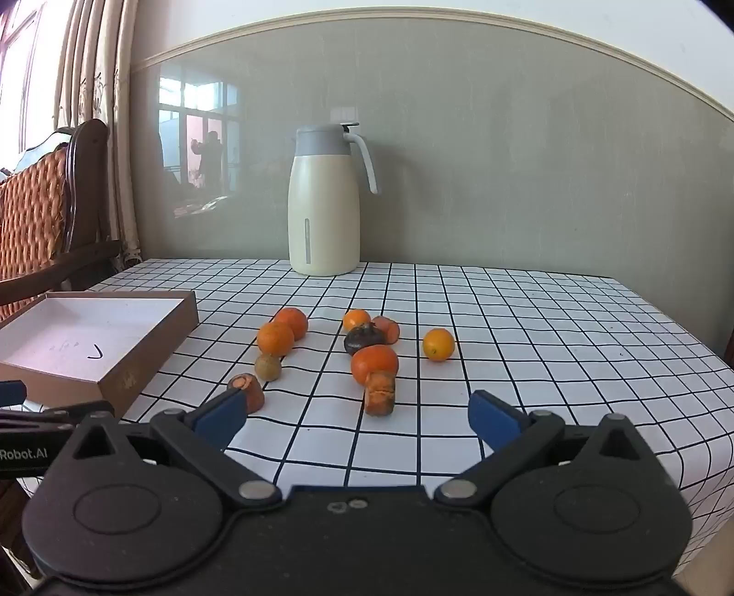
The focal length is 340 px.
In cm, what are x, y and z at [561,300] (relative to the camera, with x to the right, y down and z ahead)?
(33.3, -1.8, 49.9)

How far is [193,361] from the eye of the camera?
339 millimetres

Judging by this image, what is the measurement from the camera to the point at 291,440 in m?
0.241

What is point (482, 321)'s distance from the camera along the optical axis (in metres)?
0.433

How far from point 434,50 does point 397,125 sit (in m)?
0.192

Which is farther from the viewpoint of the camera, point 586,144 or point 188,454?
point 586,144

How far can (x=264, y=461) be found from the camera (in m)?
0.219

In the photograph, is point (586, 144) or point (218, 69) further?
point (218, 69)

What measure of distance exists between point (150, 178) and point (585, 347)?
3.191 ft

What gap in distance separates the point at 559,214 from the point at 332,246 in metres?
0.482

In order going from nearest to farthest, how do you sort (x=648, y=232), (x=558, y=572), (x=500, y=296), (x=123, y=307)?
(x=558, y=572)
(x=123, y=307)
(x=500, y=296)
(x=648, y=232)

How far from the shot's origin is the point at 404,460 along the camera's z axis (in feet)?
0.730

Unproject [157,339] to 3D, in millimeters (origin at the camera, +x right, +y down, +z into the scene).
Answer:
(-214, 30, 315)

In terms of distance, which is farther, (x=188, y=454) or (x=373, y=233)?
(x=373, y=233)

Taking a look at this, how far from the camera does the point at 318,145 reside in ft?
1.723

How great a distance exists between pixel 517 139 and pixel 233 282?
61.8 cm

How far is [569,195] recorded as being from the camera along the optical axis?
600 millimetres

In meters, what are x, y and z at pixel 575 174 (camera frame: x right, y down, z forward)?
(0.454, -0.291, 0.581)

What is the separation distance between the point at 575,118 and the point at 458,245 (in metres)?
0.400

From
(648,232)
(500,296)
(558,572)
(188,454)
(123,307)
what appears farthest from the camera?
(648,232)

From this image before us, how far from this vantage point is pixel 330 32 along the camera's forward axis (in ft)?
1.784

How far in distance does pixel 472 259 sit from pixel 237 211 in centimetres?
52.4

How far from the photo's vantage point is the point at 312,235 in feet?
1.874
